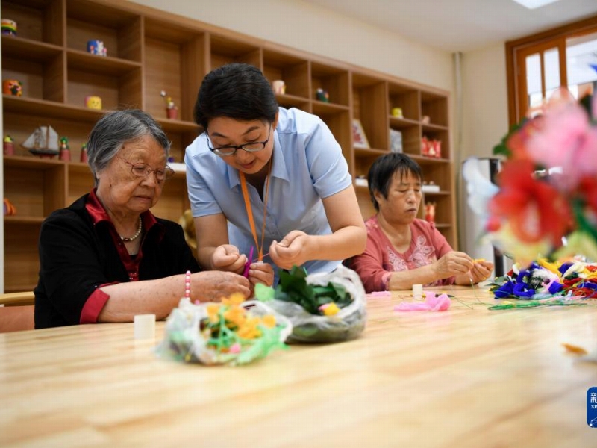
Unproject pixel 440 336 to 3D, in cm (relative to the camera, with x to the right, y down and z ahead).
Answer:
(24, 19, 93)

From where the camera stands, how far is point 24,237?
12.2ft

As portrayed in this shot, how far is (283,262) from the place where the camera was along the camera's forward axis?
1.50 m

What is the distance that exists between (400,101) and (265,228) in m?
4.69

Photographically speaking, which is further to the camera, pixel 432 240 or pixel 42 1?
pixel 42 1

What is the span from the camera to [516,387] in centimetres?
59

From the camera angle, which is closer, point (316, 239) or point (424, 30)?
point (316, 239)

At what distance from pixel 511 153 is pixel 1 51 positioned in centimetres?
388

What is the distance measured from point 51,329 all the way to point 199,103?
77 cm

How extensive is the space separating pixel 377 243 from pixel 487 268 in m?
0.53

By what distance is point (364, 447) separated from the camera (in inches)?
17.4

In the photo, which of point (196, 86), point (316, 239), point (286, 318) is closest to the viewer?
point (286, 318)

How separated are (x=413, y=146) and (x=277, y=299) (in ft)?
18.0

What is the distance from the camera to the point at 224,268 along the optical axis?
1587 mm

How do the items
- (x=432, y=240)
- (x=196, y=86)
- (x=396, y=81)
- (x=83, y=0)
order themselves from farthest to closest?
1. (x=396, y=81)
2. (x=196, y=86)
3. (x=83, y=0)
4. (x=432, y=240)

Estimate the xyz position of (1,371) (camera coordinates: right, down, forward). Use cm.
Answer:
(-42, 21, 78)

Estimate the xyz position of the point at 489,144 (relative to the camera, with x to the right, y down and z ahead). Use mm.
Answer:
(2336, -970, 6585)

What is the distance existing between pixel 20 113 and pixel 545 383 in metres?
3.87

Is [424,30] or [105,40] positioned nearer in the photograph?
[105,40]

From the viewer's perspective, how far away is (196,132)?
427 cm

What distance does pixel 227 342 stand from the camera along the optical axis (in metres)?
0.76

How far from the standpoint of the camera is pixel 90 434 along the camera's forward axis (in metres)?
0.49

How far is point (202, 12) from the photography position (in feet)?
15.1
